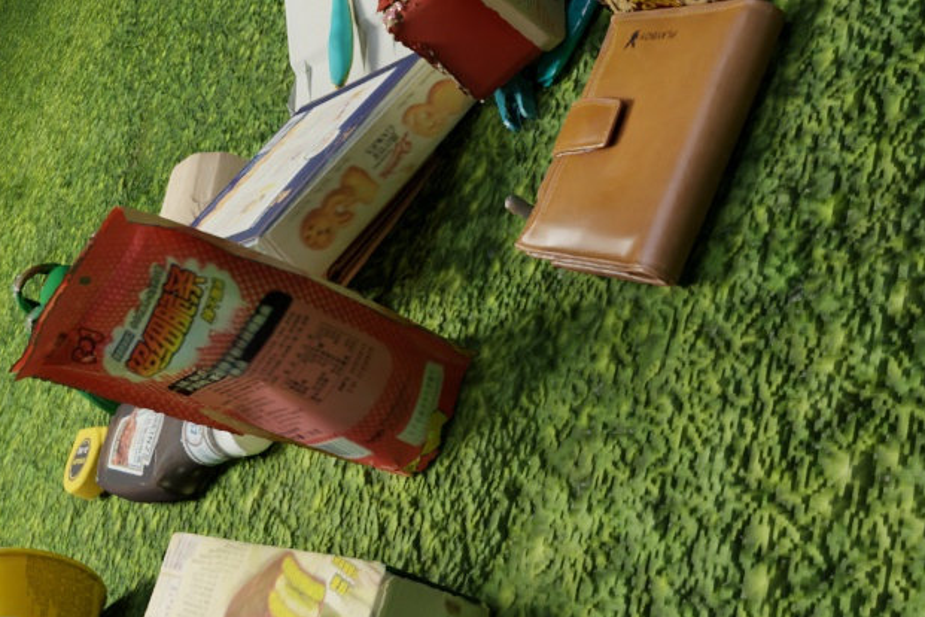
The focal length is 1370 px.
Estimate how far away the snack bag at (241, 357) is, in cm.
67.2
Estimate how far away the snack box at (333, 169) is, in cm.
84.1
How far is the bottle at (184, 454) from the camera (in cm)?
91.9
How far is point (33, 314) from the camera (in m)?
1.06
